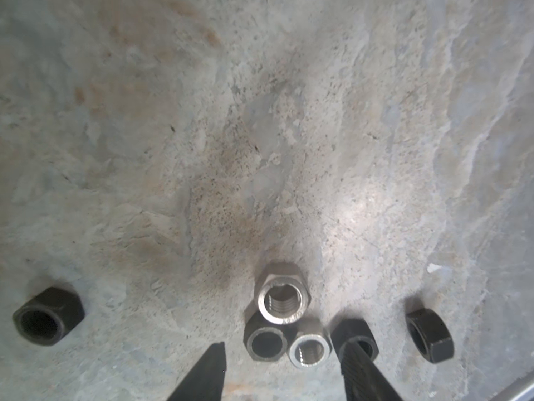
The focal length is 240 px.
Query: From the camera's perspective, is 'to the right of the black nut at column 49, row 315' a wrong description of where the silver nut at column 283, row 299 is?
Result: No
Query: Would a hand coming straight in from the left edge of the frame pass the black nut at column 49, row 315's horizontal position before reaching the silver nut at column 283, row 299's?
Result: Yes
